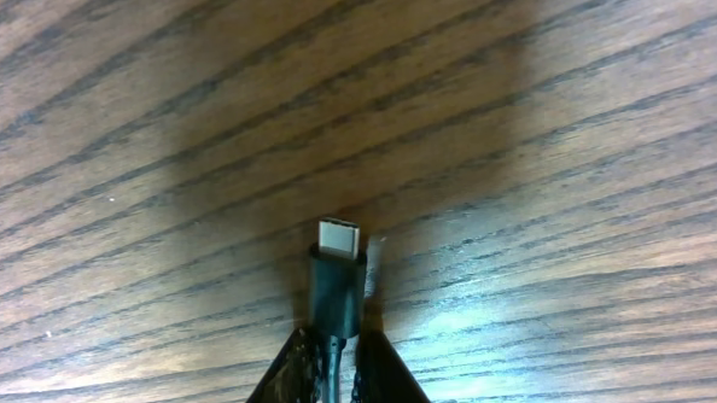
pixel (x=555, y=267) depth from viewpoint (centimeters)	8.5
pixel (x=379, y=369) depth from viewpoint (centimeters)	7.1
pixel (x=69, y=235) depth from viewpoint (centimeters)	8.9
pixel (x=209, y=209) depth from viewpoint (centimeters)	8.3
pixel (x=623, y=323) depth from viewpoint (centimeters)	9.1
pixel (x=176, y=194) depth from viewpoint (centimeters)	8.2
